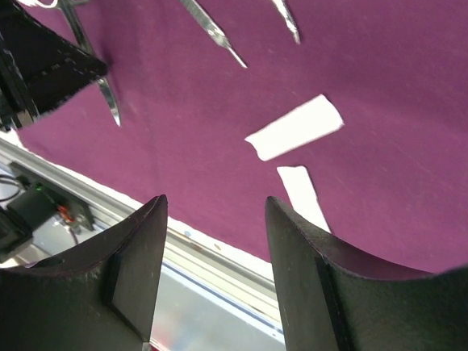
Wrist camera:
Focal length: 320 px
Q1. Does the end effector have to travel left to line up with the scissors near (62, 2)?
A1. yes

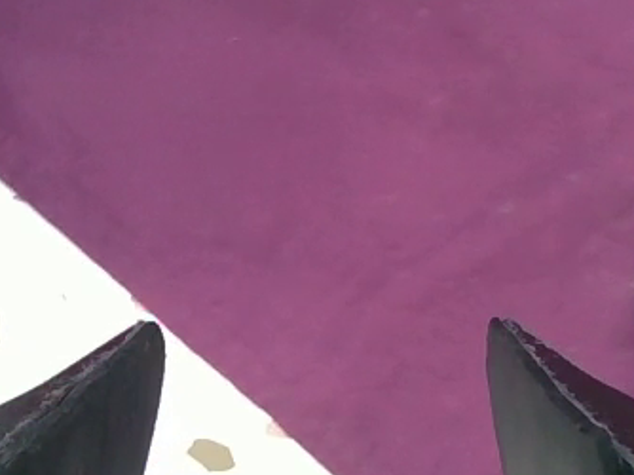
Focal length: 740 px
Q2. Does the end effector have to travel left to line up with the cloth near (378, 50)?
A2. no

